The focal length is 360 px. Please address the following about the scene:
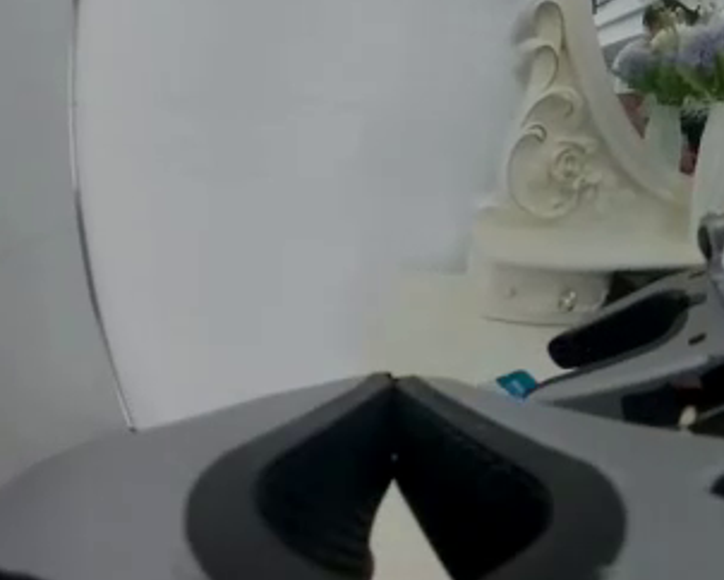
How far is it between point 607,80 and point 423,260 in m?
0.409

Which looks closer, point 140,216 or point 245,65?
point 245,65

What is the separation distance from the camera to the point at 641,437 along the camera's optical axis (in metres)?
0.067

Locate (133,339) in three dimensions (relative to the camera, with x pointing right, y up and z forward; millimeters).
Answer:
(-565, -142, 854)

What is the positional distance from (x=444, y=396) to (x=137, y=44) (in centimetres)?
81.2

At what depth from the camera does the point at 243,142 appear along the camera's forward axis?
1.945 feet

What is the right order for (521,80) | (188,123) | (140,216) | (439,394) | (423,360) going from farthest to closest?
(140,216), (188,123), (521,80), (423,360), (439,394)

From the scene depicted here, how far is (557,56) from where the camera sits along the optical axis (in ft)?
1.216

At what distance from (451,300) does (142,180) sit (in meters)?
0.639

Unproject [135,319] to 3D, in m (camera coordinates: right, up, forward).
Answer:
(-0.540, -0.091, 0.823)

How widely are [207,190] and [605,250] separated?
66.7 cm

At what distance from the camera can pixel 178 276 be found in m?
0.741

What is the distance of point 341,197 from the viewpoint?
0.604 m

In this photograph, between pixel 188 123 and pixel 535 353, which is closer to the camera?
pixel 535 353

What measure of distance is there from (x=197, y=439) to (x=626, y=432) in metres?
0.094

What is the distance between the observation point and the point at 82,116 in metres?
0.632

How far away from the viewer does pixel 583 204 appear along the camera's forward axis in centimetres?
46.2

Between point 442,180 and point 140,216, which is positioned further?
point 140,216

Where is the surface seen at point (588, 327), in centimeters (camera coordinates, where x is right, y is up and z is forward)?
(13.7, -2.8, 20.3)

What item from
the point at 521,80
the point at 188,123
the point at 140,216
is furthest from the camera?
the point at 140,216

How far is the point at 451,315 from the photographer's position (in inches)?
17.97

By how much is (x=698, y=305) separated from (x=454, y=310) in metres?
0.337

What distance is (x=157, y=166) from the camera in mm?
645
